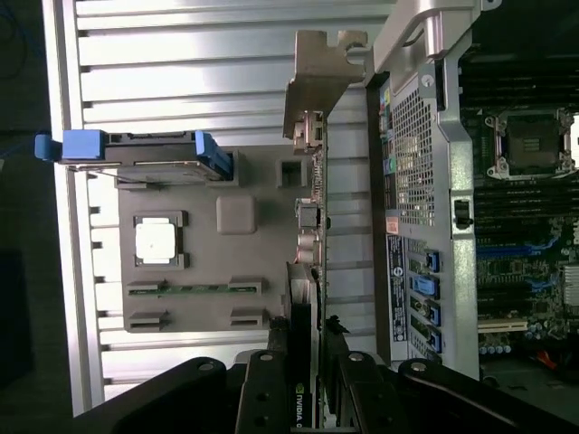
Depth reading at the surface at 18,318 in cm? Answer in a sentence.
Answer:
It's about 122.3 cm away.
Depth comparison between the surface at 315,346 and the surface at 355,222: which is farther? Answer in a sentence.
Answer:
My answer is the surface at 355,222.
distance the surface at 315,346 and the surface at 93,23
Measure in cm. Answer in a sentence.
Answer:
It's about 44.4 cm.
Range to the surface at 93,23 in cm? Tell me briefly.
Answer:
Somewhere near 39.9 cm.
Is it the surface at 147,391 or the surface at 389,66 that's farther from the camera? Answer in a sentence.
Answer:
The farther one is the surface at 389,66.
I'd like the distance from the camera to the surface at 64,61. Measure in cm. Tell me briefly.
Answer:
40.0 cm from the camera.
Estimate the distance that separates the surface at 147,391 and the surface at 18,318. Measure in cm. Tell me briefly.
Answer:
Best guess: 148.3 cm.
